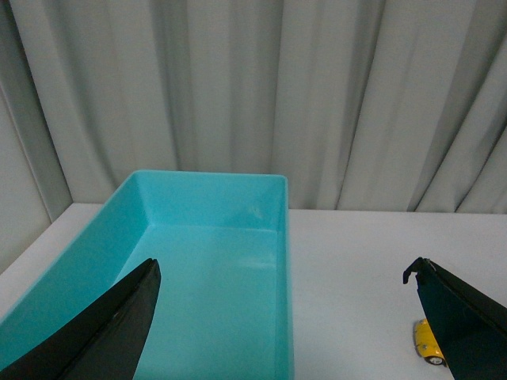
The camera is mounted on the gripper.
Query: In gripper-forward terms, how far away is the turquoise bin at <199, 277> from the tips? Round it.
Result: 24 centimetres or so.
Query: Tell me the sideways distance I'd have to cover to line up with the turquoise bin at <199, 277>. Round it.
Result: Around 8 centimetres left.
